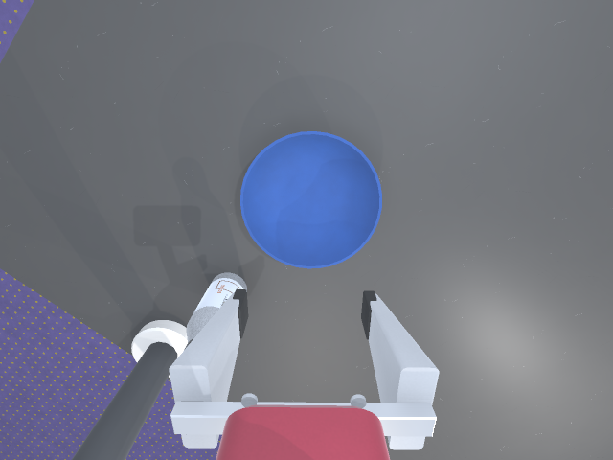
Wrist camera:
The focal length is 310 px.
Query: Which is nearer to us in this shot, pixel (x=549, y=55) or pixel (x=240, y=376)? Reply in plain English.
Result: Looks like pixel (x=549, y=55).
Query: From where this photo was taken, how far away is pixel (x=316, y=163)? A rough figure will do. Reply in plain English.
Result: Maybe 37 cm.
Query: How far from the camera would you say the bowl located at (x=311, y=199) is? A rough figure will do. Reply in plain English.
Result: Around 38 cm.
